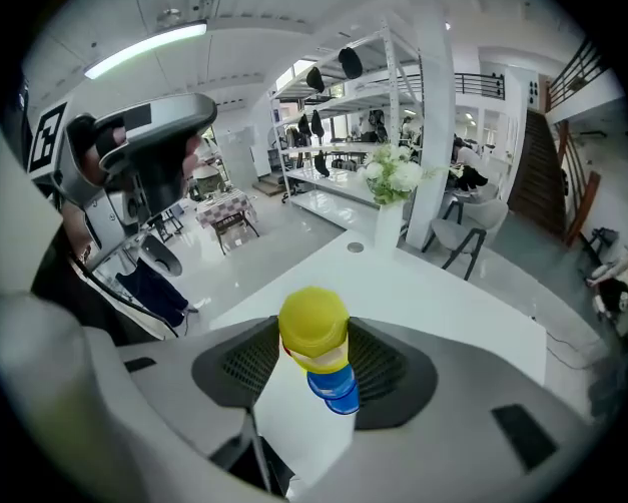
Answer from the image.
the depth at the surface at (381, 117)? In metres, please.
2.33 m.
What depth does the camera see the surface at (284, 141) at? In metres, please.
4.46 m.
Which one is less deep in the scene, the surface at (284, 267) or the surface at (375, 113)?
The surface at (284, 267).
